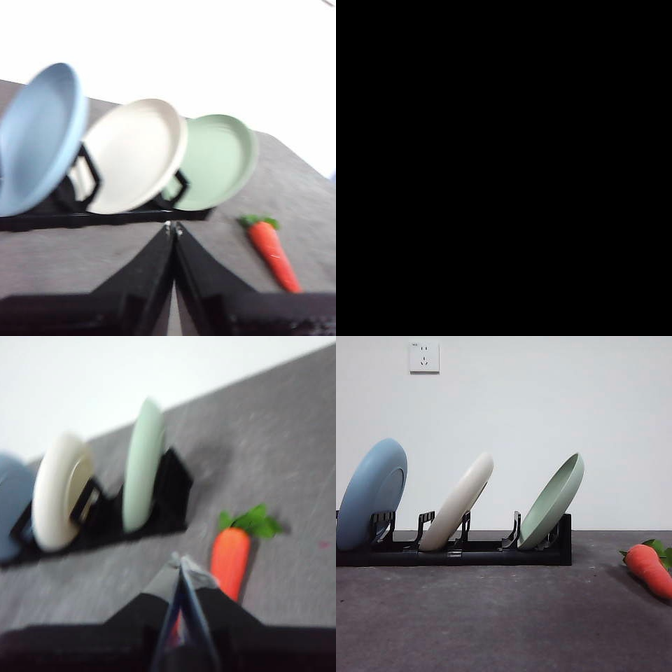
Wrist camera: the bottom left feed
How far away from the viewer does the carrot at (231, 553) sit? No need to be exact.
Answer: The camera is 14 inches from the carrot at (231, 553).
What is the length of the green plate at (142, 466) at its widest or tallest, whichever is longer? No need to be exact.
Answer: I'd put the green plate at (142, 466) at 7 inches.
How far from the green plate at (142, 466) is the carrot at (231, 553)? No need to be exact.
Answer: Around 6 inches, point to point.
